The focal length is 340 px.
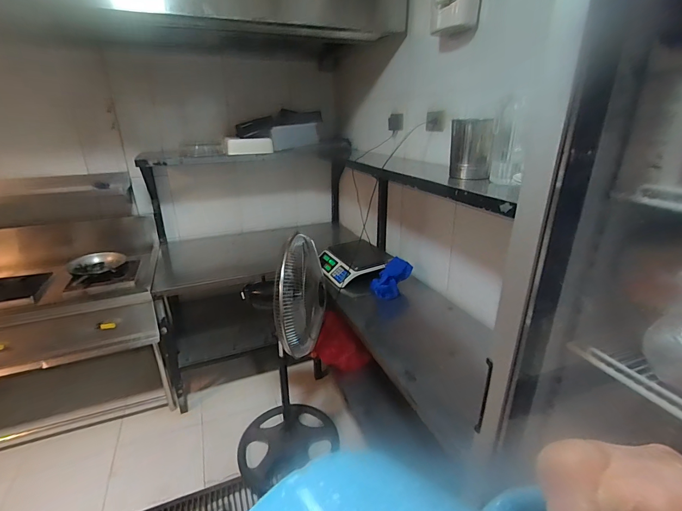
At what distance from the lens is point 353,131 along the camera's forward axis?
2062mm

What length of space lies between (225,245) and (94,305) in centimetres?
90.5

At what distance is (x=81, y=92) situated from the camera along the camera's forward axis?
186.1cm

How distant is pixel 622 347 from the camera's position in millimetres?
506

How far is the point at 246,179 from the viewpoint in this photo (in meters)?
2.215

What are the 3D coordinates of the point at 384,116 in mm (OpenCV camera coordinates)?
(219, -703, 1741)

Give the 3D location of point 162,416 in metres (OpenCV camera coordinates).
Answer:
(-0.965, 0.871, 1.866)

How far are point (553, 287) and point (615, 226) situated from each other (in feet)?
0.345

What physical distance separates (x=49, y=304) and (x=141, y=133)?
1022mm

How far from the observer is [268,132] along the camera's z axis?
2030 mm

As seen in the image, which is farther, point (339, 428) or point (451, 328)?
point (339, 428)

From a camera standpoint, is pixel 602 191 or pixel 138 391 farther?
pixel 138 391

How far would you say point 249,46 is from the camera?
2266 millimetres

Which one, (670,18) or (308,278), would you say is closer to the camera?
(670,18)

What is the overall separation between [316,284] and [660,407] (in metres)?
1.104

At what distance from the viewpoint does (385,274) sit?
157.2cm

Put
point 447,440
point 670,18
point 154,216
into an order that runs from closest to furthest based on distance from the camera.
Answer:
point 670,18
point 447,440
point 154,216

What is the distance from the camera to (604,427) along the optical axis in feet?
1.639

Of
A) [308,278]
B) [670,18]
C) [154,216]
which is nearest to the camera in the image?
[670,18]

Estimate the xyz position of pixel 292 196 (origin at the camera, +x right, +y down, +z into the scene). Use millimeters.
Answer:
(-335, -411, 2397)

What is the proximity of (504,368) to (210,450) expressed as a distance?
5.387ft

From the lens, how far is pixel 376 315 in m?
1.612

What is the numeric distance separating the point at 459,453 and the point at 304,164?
182.9 centimetres
